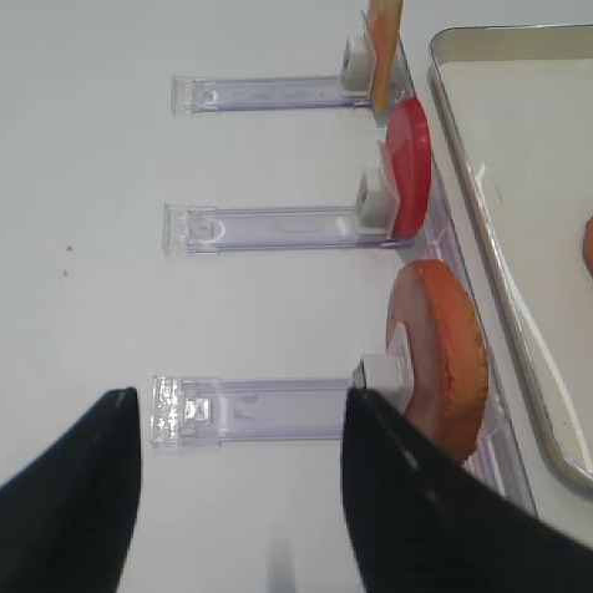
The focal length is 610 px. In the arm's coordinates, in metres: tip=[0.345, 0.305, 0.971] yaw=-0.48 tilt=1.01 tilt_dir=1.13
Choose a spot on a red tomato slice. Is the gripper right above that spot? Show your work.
Red tomato slice: at (407, 185)
Spot straight below the gripper: (264, 590)
Error right in the image ≈ 0.092 m
Error up in the image ≈ 0.197 m
Image right, in the arm's axes = (cos(yaw), sin(yaw)) = (cos(-0.48), sin(-0.48)) = (0.887, -0.462)
Image up, in the arm's axes = (-sin(yaw), cos(yaw)) = (0.462, 0.887)
Move = error right × image right + error up × image up = 0.092 × (0.887, -0.462) + 0.197 × (0.462, 0.887) = (0.173, 0.132) m
Target = tip + move = (0.345, 0.305) + (0.173, 0.132) = (0.518, 0.437) m
Length of the move = √(0.173² + 0.132²) = 0.218 m
Lined up (within 0.02 m)? 0.218 ≥ 0.02, so no
